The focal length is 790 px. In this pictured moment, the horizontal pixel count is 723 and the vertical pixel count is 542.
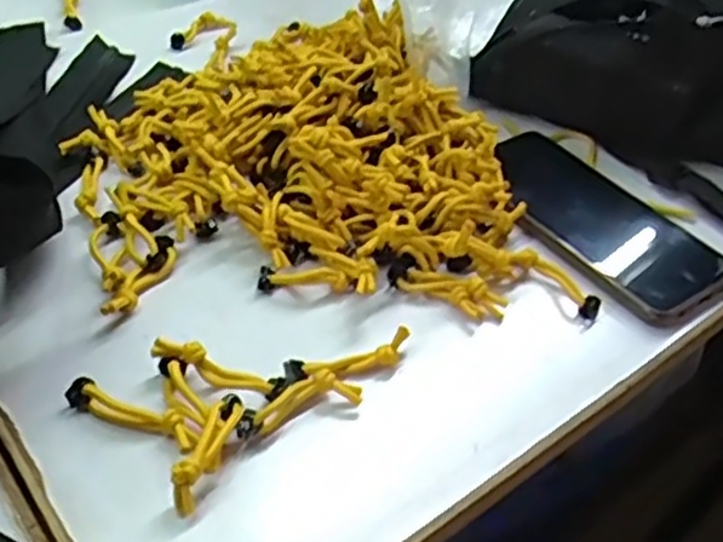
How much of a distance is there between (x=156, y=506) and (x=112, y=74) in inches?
13.69

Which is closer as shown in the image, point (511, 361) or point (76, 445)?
point (76, 445)

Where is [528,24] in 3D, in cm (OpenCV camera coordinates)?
(11.4, -16.9, 53.6)

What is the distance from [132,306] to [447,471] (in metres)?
0.171

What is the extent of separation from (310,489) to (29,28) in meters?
0.426

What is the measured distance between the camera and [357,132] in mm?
490

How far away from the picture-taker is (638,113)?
0.526 m

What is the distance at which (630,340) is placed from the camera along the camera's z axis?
418 mm

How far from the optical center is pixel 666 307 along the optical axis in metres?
0.423

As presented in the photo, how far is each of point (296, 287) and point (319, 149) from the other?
0.081 m

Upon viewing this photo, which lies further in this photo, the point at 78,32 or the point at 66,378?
the point at 78,32

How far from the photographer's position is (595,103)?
542mm

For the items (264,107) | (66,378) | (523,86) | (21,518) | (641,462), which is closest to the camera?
(21,518)

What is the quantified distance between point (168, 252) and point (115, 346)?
64 mm

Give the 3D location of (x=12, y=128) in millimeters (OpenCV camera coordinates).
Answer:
(-215, -88, 480)

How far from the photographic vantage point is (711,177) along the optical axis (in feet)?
1.694

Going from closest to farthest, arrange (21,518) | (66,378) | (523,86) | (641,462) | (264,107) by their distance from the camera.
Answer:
(21,518) → (66,378) → (264,107) → (523,86) → (641,462)

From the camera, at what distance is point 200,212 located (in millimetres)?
432

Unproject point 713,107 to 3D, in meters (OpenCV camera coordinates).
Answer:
(0.225, -0.105, 0.504)

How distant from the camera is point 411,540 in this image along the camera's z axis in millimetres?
320

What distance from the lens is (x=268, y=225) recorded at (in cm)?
41.5

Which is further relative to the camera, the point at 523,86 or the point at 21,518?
the point at 523,86

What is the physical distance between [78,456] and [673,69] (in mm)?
412
